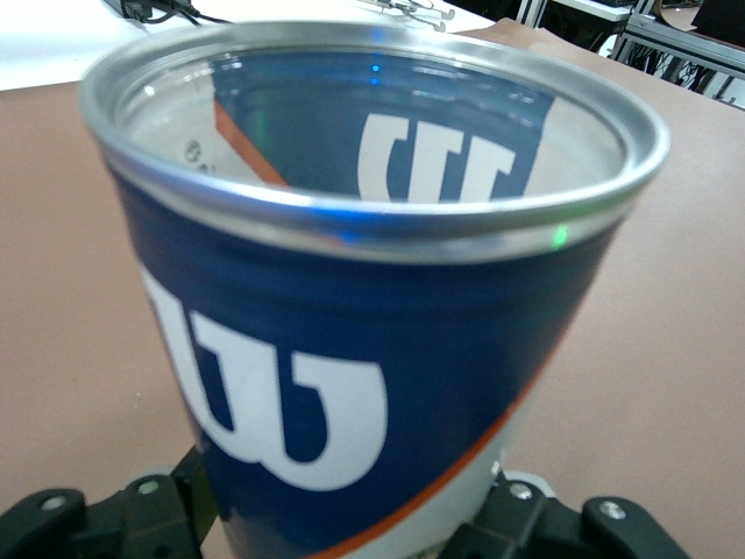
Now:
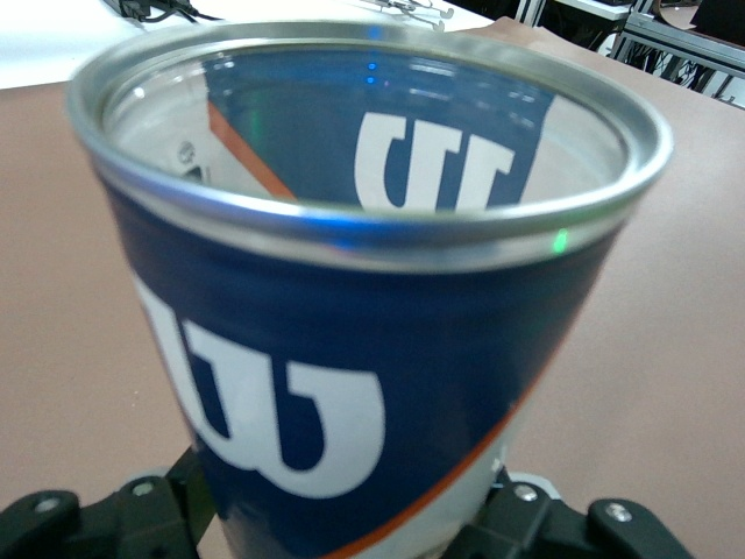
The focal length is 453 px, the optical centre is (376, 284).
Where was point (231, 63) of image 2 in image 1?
[238, 63]
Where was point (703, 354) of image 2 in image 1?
[704, 356]
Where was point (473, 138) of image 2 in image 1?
[474, 139]
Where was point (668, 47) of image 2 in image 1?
[669, 48]
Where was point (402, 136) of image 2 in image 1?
[404, 137]
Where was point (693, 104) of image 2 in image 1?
[693, 105]
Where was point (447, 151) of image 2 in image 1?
[449, 152]
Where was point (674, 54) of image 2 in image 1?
[675, 55]
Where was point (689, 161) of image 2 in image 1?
[690, 162]
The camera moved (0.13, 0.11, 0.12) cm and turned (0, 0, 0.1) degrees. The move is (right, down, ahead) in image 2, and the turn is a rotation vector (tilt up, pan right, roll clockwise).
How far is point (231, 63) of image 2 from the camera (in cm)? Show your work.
In image 1: (238, 63)
Lens distortion: small
With the camera's turn undone = (238, 63) rotated by (0, 0, -0.1) degrees = (238, 63)
Disparity in x = 238 - 231 = 7 px, too small to triangulate
Depth ≈ 12.0 cm
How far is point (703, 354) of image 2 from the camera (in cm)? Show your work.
In image 1: (704, 356)
Lens distortion: small
With the camera's turn undone = (704, 356) rotated by (0, 0, -0.1) degrees = (704, 355)
Disparity in x = 704 - 703 = 1 px, too small to triangulate
Depth ≈ 33.2 cm
